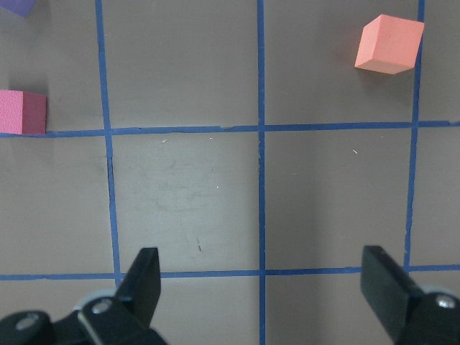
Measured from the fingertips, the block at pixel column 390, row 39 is 412 mm away.
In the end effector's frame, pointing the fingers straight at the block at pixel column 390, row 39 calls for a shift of 188 mm right and 152 mm up.
